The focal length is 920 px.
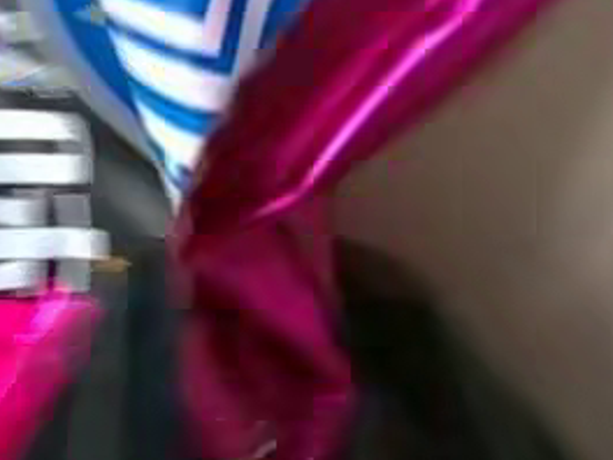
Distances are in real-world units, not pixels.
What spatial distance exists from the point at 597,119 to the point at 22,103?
59mm

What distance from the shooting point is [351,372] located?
0.233 ft

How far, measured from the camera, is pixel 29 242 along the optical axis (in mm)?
96

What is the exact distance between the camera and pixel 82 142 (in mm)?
92

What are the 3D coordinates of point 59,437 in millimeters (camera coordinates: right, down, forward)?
(-18, 15, 66)

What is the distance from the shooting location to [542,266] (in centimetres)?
9.4

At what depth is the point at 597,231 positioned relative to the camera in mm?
93

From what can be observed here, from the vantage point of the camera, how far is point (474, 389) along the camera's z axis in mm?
72

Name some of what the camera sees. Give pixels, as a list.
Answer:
- magenta foil (244, 317)

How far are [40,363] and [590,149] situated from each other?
60 mm

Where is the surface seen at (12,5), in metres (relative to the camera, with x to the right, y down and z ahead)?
(-0.030, -0.023, 0.090)

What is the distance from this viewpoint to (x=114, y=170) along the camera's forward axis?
9.1 cm

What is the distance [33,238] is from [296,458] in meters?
0.041

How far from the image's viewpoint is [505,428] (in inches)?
2.76
